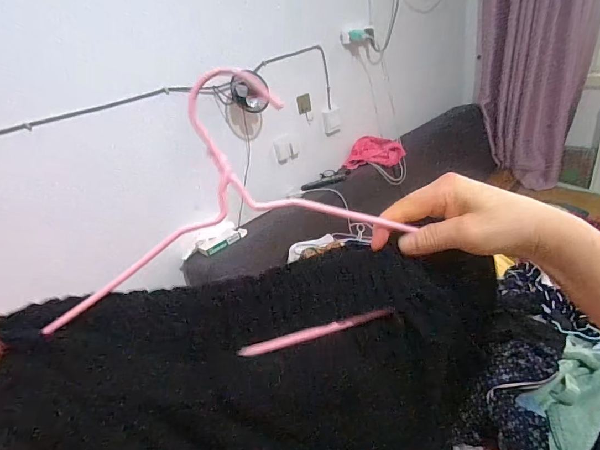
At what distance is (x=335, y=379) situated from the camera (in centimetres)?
129.8

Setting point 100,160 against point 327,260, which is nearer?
point 100,160

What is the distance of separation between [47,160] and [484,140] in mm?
2189

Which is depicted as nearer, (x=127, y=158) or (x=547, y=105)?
(x=127, y=158)

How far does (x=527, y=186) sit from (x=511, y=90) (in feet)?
1.829

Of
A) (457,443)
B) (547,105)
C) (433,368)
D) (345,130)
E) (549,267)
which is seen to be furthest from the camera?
(547,105)

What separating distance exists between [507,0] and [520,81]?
0.409 m

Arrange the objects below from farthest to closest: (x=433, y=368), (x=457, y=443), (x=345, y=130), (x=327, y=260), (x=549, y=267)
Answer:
(x=345, y=130), (x=327, y=260), (x=433, y=368), (x=457, y=443), (x=549, y=267)

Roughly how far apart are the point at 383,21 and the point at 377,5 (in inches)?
2.80

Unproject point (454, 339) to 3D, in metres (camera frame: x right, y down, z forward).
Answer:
(0.462, 0.341, 1.091)

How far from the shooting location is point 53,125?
999 millimetres

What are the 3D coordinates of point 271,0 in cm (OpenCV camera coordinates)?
(-9.9, -81.7, 139.6)

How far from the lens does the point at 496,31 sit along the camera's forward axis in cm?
196.3

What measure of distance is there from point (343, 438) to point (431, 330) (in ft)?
1.546

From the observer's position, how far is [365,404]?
4.019 ft

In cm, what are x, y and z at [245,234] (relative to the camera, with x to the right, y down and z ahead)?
(-18.2, 3.3, 132.2)

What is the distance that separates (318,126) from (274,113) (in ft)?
0.807

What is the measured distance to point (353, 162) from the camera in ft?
5.549

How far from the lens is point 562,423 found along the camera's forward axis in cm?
86.1

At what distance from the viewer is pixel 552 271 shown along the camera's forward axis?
0.281m

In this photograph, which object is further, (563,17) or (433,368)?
(563,17)

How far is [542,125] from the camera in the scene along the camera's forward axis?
1.925m

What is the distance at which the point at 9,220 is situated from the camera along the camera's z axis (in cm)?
97.7
